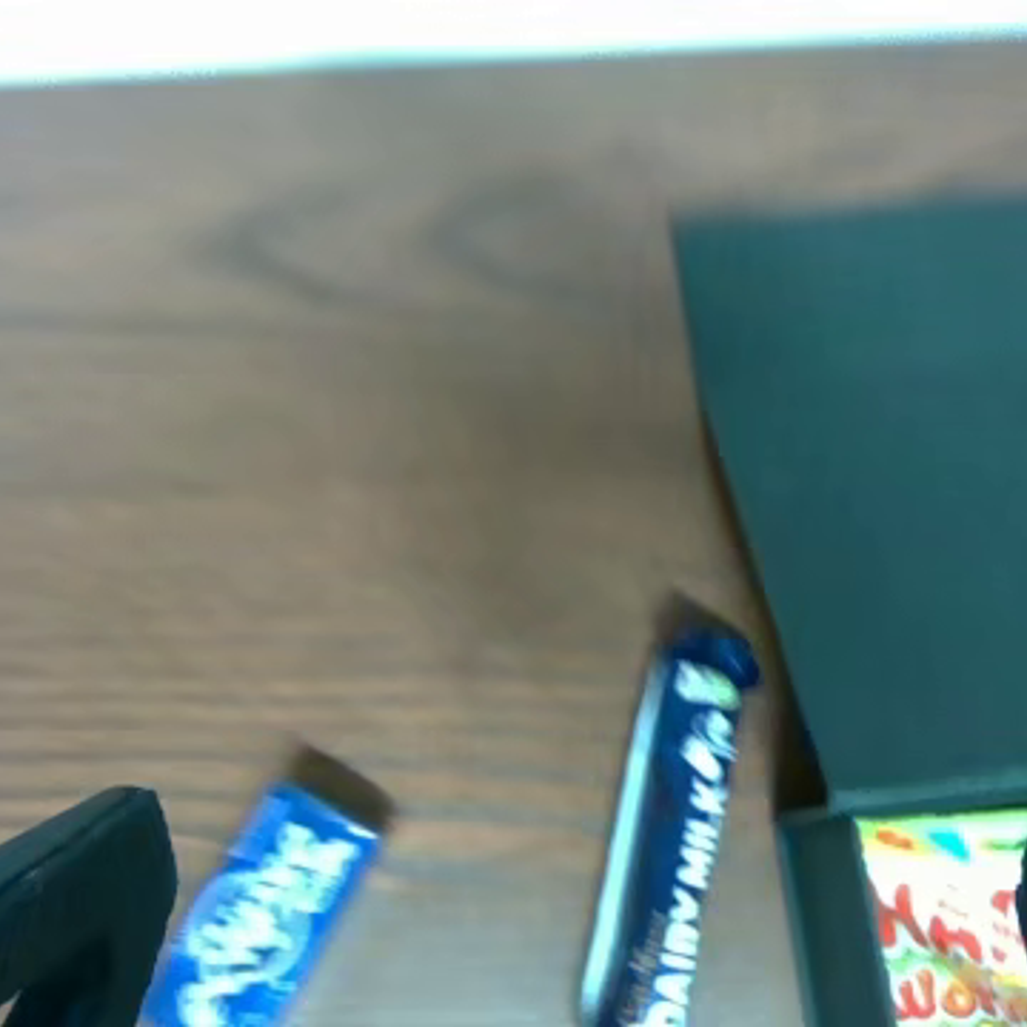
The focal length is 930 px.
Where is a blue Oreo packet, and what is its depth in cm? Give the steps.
Position in the image: (249, 939)
Edges: (200, 890), (316, 957)
Size in pixels = √((316 − 200)² + (957 − 890)²) = 134 px
Physical size ≈ 4.1 cm
Distance from the camera = focal length × physical size ÷ size in pixels = 930 × 4.1 ÷ 134 = 28.5 cm
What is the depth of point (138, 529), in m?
0.343
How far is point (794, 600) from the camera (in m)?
0.283
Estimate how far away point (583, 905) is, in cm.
30.4
